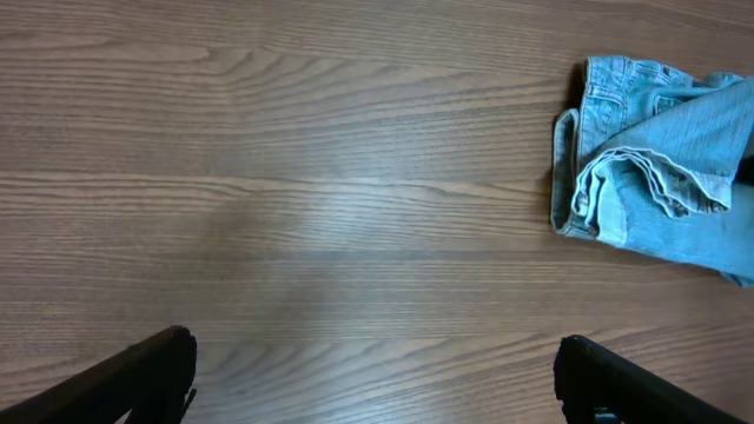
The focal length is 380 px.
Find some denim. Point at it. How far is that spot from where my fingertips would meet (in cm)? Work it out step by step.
Where the fingertips would meet: pixel (375, 348), depth ≈ 9.5 cm
Denim: pixel (653, 141), depth ≈ 41.0 cm
Ahead = object depth - fingertip depth = 41.0 - 9.5 = 31.5 cm
Right of the fingertips ≈ 29.7 cm
Down from the fingertips ≈ -11.1 cm
Total distance = √(ahead² + right² + down²) = √(31.5² + 29.7² + (-11.1)²) = 44.7 cm
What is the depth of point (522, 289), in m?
0.417
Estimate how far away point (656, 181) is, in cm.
40.7
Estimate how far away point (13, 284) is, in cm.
32.8
